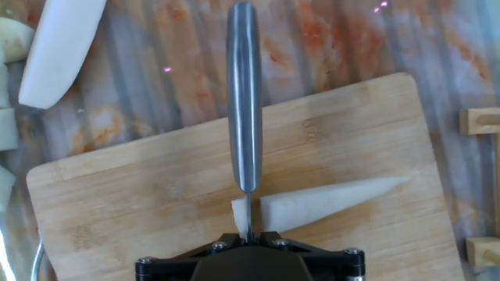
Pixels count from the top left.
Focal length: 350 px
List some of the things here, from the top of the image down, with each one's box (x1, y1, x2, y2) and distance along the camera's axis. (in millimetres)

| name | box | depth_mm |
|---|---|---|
| white radish piece | [19, 0, 106, 109] | 287 |
| white radish piece | [0, 17, 34, 63] | 293 |
| white radish piece | [0, 64, 11, 108] | 308 |
| wooden cutting board | [27, 73, 463, 281] | 299 |
| white radish piece | [0, 108, 19, 151] | 305 |
| white radish piece | [0, 166, 16, 212] | 304 |
| white radish piece | [260, 177, 410, 233] | 272 |

